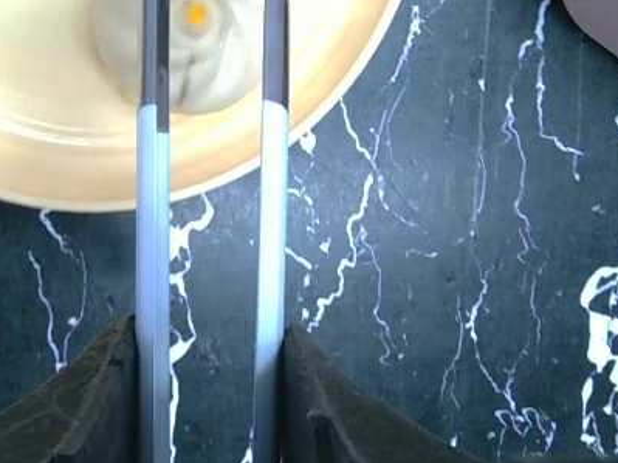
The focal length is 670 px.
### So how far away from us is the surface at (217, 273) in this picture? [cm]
25.7 centimetres.

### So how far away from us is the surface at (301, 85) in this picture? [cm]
22.6 centimetres.

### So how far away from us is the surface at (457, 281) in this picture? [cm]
28.6 centimetres.

